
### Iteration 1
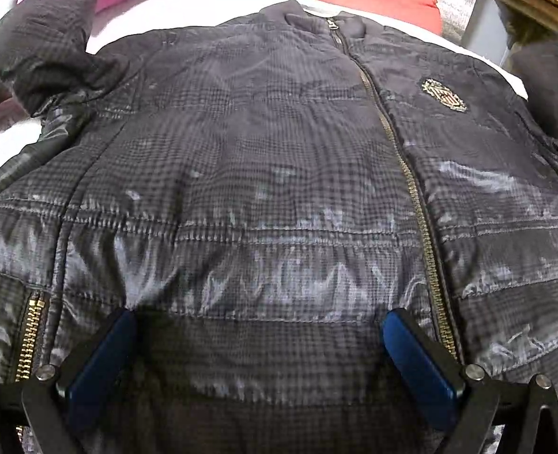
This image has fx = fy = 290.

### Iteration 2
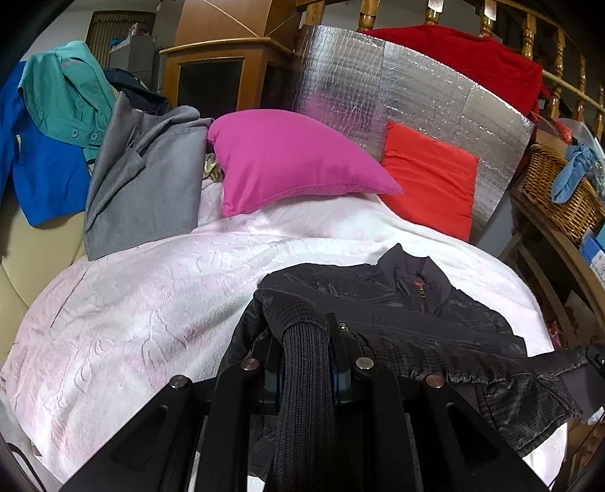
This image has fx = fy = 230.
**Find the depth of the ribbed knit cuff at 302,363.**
About 0.08 metres

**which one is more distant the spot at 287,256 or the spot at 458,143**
The spot at 458,143

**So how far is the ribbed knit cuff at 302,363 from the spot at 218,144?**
About 0.47 metres

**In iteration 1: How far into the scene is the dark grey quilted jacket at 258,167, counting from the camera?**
About 0.14 metres

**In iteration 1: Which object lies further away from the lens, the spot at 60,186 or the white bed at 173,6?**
The white bed at 173,6

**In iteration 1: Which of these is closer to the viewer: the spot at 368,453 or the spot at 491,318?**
The spot at 368,453

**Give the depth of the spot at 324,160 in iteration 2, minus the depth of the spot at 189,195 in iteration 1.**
0.26 metres

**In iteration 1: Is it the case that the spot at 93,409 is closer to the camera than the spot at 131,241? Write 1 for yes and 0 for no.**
1

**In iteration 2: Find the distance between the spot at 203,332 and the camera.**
About 0.27 metres

